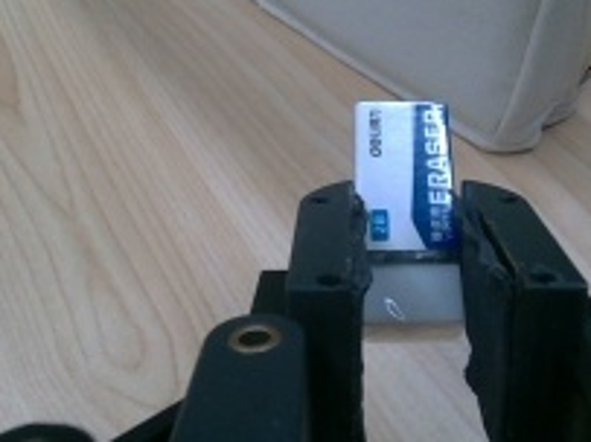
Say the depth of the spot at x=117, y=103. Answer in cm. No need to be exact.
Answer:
Approx. 22cm.
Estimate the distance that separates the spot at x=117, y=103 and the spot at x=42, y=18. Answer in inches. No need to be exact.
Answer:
Approx. 2in.
